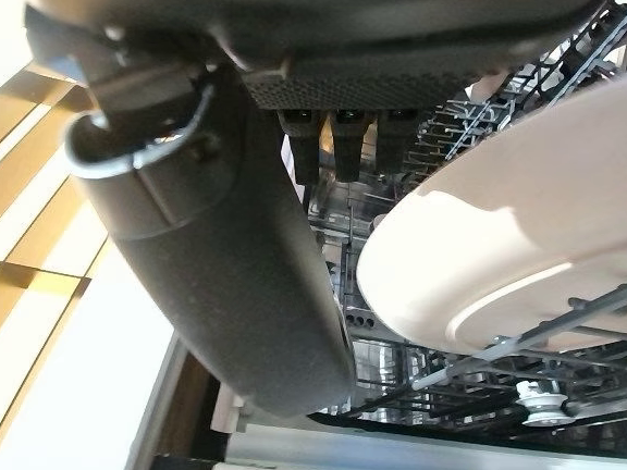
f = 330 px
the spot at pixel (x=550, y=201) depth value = 10.1 cm.
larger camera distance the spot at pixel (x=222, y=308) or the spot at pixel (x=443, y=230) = The spot at pixel (x=443, y=230).
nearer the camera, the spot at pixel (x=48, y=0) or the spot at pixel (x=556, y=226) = The spot at pixel (x=48, y=0).
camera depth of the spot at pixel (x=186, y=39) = 4.7 cm.
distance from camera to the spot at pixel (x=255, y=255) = 6.1 cm.
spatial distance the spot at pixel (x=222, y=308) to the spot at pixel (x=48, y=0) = 5.2 cm.
